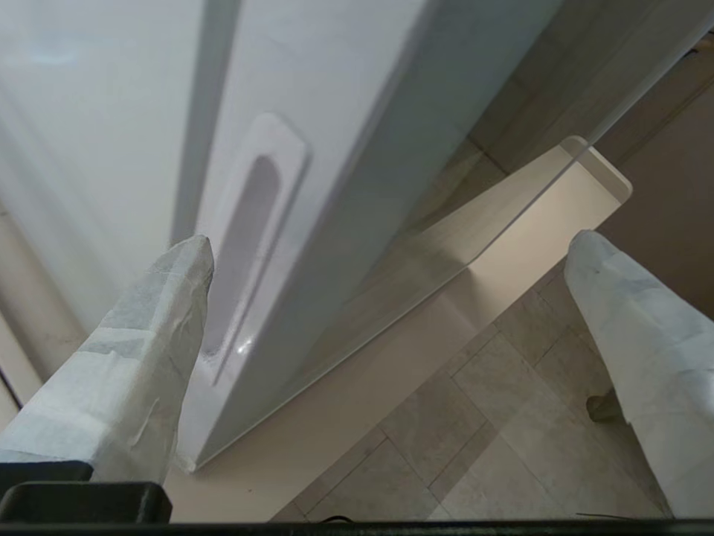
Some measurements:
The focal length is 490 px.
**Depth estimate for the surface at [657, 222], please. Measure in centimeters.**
198

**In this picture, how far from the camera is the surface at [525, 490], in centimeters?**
157

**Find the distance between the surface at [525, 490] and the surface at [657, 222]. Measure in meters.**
1.20

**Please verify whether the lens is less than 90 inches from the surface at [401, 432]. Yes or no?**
yes

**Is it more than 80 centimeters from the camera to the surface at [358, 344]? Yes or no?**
no

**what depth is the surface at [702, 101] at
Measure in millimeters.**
1725

